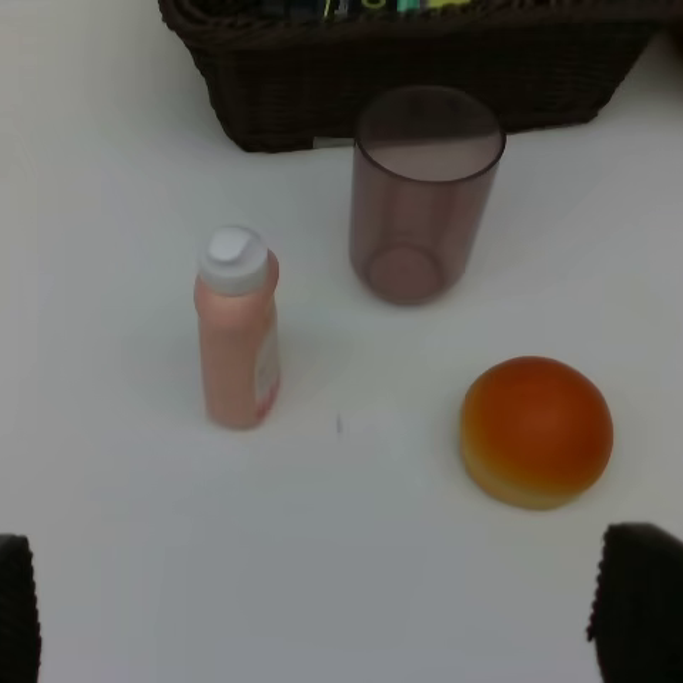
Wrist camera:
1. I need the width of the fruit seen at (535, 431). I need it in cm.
Approximately 6.5 cm.
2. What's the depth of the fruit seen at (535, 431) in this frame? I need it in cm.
Approximately 36.6 cm.
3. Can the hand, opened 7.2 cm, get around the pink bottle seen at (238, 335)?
Yes.
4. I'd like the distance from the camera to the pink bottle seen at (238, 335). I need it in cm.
Approximately 34.9 cm.
